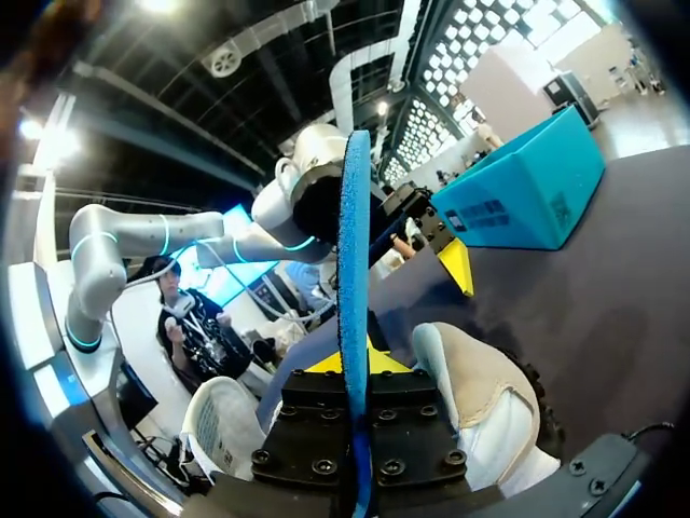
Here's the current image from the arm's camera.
(1) Is pixel 207,117 more in the foreground than the insole at 355,248? Answer yes or no.
Solution: no
(2) Work out how far pixel 208,202 is from the insole at 355,248. (Unit: meters) Tell me briefly.
Solution: About 6.66 m.
(3) distance from camera to pixel 316,410? (Unit: meters) Tell me briefly.
Solution: Looks like 0.07 m.
(4) Pixel 307,282 — depth? (Unit: meters) Tell me briefly.
Solution: That's 2.95 m.
(5) How much distance lies between pixel 207,117 and pixel 316,410, point to point? (Unit: meters) Tell me briefly.
Solution: Best guess: 5.51 m.
